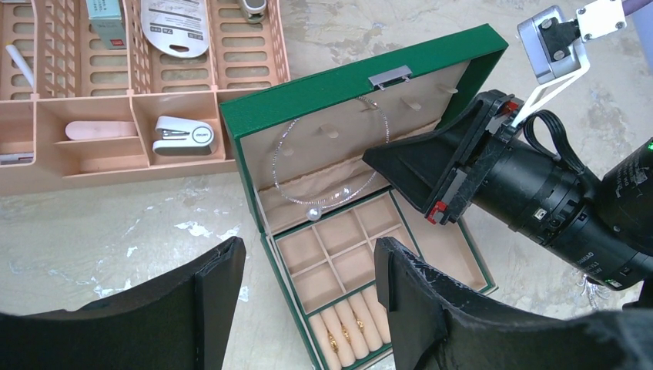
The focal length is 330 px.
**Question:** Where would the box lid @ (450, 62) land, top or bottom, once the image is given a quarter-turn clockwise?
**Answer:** bottom

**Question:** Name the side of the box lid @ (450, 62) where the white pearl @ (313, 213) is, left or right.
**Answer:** left

